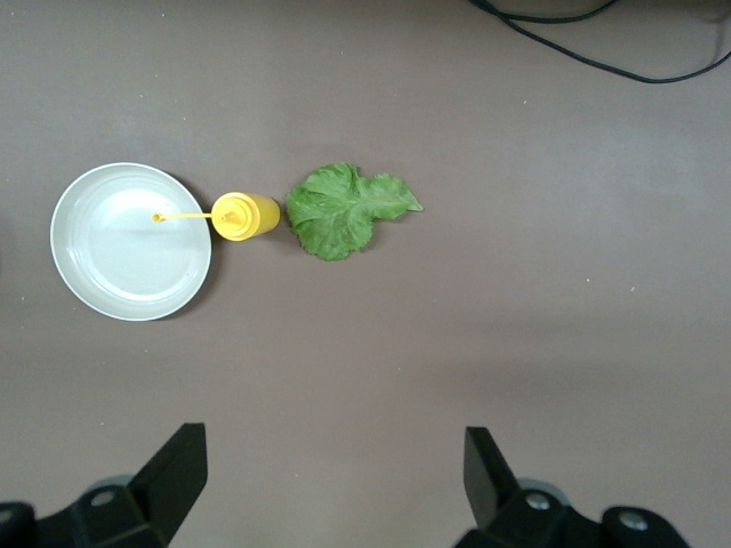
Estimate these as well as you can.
The span of the leaf at column 334, row 208 from edge to edge is 14.2 cm.
